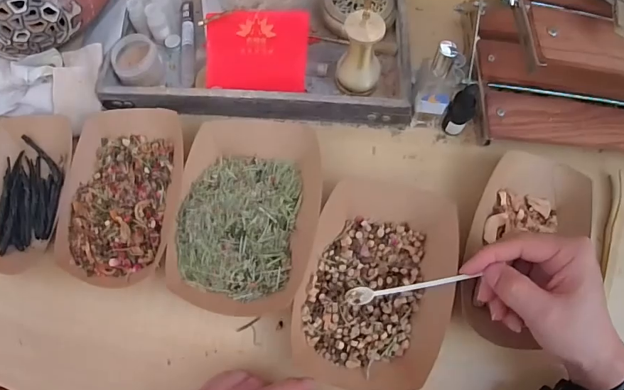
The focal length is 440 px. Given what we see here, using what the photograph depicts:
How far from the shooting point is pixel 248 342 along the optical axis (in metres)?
0.36

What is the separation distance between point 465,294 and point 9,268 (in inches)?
16.86

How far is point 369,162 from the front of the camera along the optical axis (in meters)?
0.40

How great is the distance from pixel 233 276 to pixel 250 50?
205mm

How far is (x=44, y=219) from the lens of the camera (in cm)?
38.1

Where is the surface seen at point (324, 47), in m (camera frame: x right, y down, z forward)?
(0.015, -0.153, 0.437)

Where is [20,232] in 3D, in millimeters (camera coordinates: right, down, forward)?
(-294, 47, 374)

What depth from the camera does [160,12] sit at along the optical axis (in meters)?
0.41

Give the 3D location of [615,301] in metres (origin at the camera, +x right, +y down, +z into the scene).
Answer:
(0.295, 0.113, 0.343)

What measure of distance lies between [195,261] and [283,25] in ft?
0.74

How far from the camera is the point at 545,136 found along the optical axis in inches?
14.68

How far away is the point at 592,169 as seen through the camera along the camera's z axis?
38.7 cm

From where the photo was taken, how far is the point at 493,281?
29.4cm

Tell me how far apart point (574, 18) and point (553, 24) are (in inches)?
0.93

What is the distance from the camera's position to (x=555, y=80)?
15.31 inches

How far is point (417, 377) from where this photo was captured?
0.31 meters
